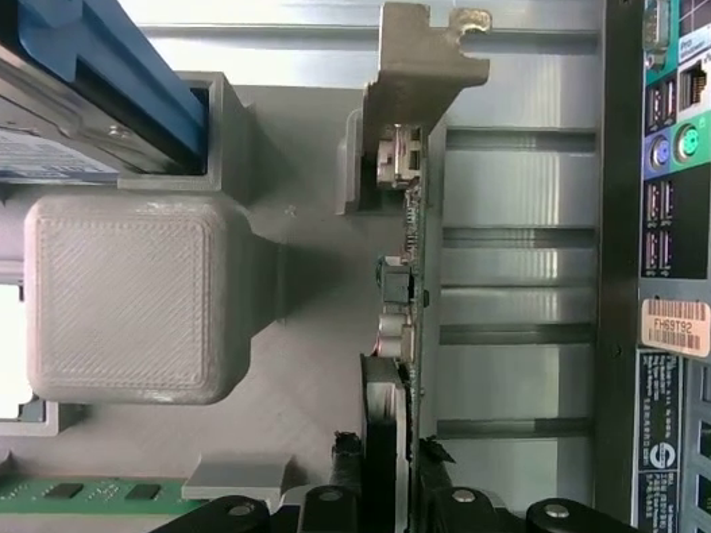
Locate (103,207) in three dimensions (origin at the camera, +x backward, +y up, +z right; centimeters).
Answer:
(-7.1, 0.8, -3.3)

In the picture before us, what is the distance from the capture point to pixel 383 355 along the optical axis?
152 mm

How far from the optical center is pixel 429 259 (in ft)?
0.702

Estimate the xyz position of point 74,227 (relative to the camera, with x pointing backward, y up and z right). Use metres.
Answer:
(-0.070, 0.005, -0.037)

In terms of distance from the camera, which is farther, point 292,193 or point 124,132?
point 292,193

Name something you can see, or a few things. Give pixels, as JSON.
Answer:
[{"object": "gpu", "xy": [427, 271]}]

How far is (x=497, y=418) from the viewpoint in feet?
0.712

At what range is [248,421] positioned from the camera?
210 millimetres

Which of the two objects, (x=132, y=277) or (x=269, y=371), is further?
(x=269, y=371)

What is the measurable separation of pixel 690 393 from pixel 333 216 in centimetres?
15.4

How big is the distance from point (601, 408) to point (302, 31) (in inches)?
7.53

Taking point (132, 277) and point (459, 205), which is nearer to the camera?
point (132, 277)

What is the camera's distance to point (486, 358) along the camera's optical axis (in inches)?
8.56

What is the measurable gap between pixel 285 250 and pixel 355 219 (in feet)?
0.099

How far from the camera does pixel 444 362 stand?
0.712 feet

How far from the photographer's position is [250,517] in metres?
0.096

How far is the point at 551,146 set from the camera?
0.218m

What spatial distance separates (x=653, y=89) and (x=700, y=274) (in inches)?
2.88
